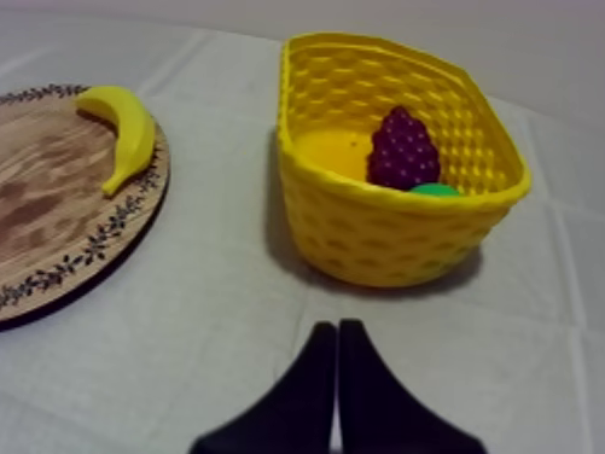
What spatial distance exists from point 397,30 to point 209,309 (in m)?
0.450

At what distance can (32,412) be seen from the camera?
0.233 meters

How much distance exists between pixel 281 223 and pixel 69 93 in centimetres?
29.0

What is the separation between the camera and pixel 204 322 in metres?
0.298

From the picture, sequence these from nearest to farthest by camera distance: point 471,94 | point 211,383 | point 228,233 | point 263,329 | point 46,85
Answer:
point 211,383, point 263,329, point 228,233, point 471,94, point 46,85

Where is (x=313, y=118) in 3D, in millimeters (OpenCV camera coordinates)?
(9, -102, 437)

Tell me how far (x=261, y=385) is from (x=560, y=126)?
543 mm

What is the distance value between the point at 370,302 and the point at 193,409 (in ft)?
0.472

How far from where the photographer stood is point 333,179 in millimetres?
259

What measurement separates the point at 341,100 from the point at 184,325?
10.24 inches

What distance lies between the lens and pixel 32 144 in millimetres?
396

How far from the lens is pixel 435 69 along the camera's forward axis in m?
0.413

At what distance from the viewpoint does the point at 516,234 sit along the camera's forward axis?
0.399m

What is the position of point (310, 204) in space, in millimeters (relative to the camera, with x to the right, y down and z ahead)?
(5, -13, 283)

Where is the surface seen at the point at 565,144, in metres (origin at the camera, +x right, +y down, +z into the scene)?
(0.341, -0.110, 0.537)

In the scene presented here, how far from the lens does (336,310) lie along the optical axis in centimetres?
31.8

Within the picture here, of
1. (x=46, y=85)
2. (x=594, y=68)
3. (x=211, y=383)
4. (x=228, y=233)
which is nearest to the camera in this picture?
(x=211, y=383)

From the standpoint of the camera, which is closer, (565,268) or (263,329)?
(263,329)

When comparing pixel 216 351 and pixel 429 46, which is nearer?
pixel 216 351

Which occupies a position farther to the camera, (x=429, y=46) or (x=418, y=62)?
(x=429, y=46)

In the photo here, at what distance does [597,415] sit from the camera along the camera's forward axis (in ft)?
0.897

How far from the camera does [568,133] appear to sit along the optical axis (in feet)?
1.841

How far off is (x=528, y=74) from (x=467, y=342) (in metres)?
0.435
